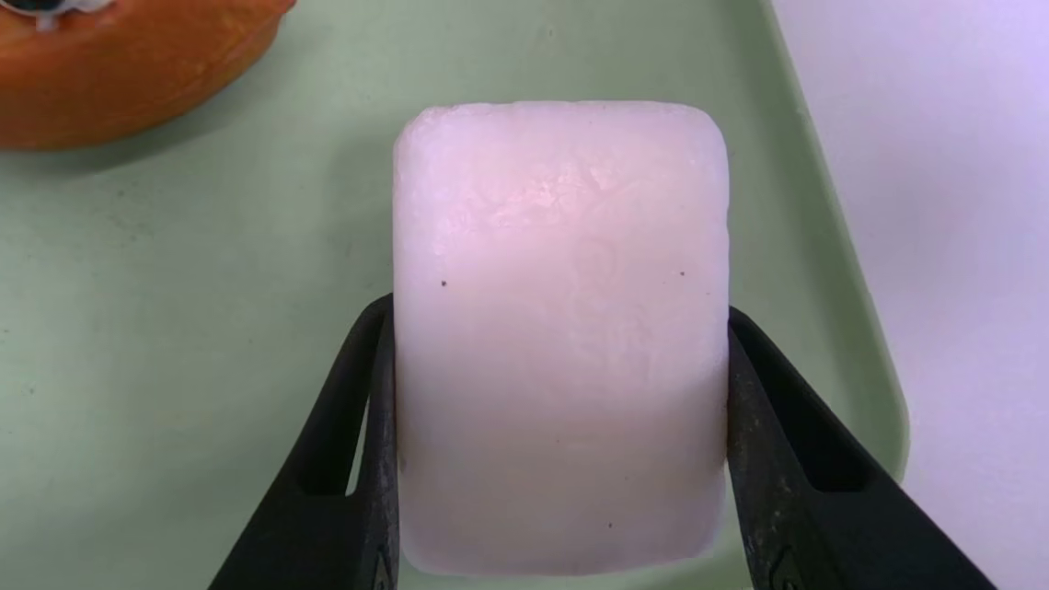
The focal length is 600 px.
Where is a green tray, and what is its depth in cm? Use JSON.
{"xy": [149, 365], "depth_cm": 14.6}
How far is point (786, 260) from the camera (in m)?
0.165
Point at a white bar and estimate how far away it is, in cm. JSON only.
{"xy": [563, 338], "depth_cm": 10.8}
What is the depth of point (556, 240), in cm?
10.8
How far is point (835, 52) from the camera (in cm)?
16.8
